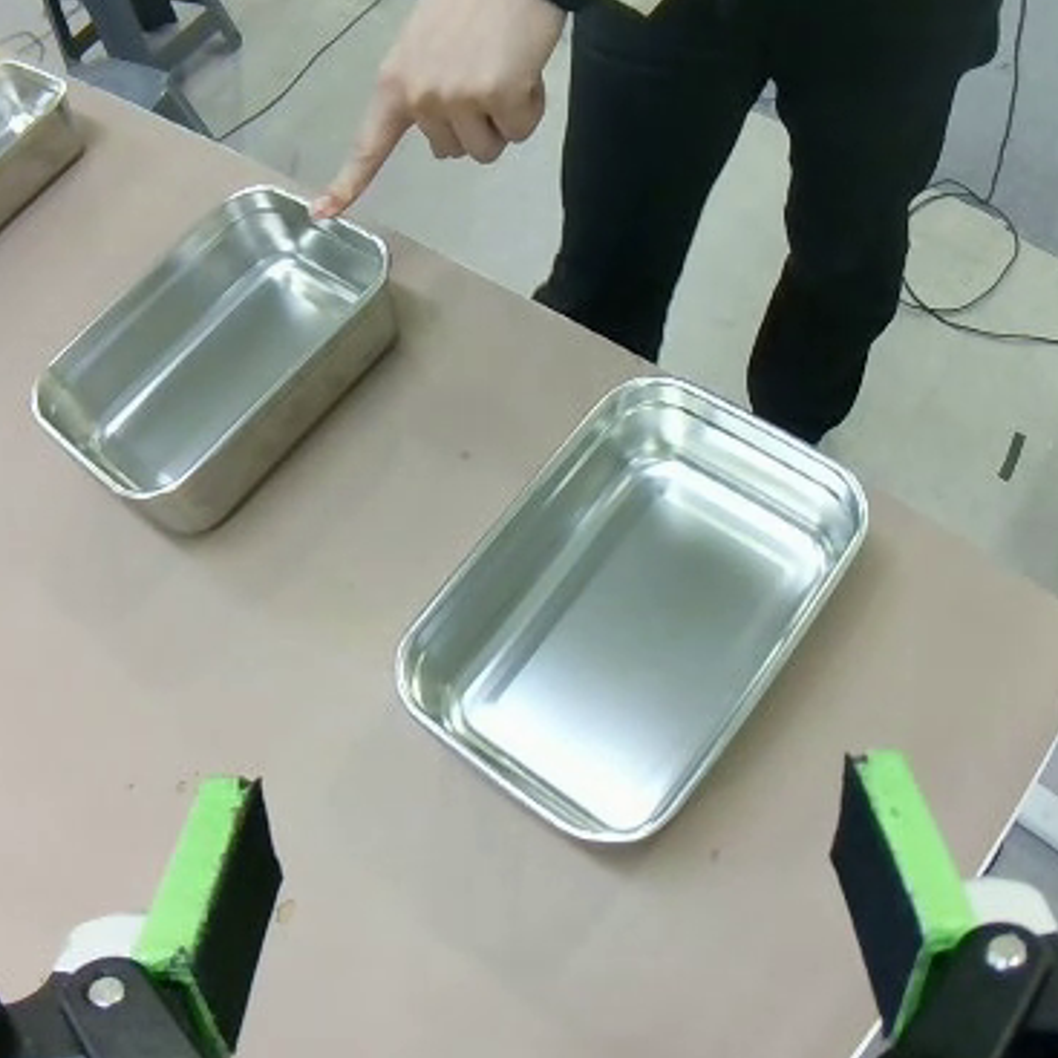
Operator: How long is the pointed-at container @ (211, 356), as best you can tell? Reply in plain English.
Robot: The overall length of the pointed-at container @ (211, 356) works out to 0.19 meters.
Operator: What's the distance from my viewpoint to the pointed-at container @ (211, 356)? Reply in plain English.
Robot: The camera sees the pointed-at container @ (211, 356) at a depth of 0.57 meters.
